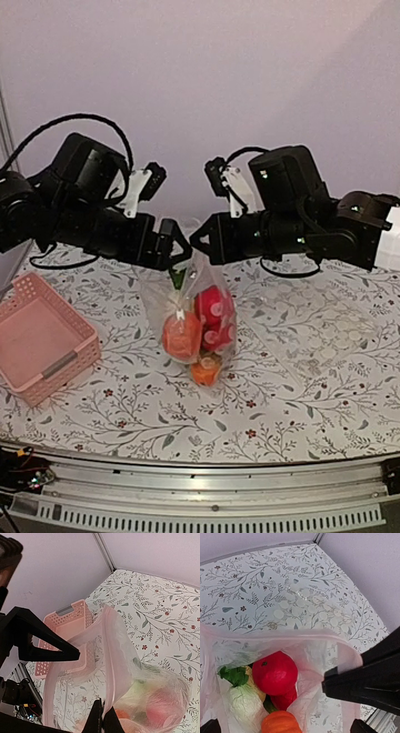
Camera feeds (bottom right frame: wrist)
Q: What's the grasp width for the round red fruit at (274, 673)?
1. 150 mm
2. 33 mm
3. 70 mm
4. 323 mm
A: 3.
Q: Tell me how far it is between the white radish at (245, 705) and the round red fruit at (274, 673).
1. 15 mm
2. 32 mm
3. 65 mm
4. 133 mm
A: 3.
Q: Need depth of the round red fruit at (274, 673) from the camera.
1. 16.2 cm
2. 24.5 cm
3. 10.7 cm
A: 2.
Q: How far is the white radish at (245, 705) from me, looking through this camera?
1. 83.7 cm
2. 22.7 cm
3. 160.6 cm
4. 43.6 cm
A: 2.
